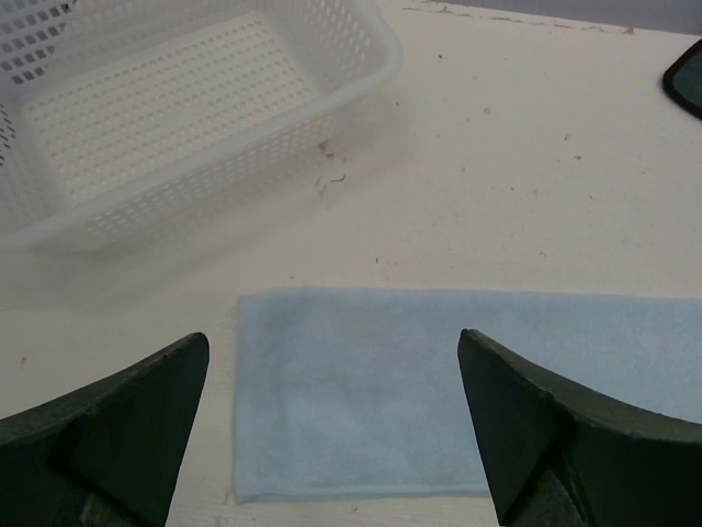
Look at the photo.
Determine whether the point at (46, 272) is located at a distance greater than 700 millimetres from the camera.
no
The point at (352, 31) — depth?
376 millimetres
State how much farther from the camera the point at (281, 320) is than the point at (573, 434).
289 millimetres
For the point at (69, 137) and the point at (613, 88), whose distance to the camera is larger?
the point at (613, 88)
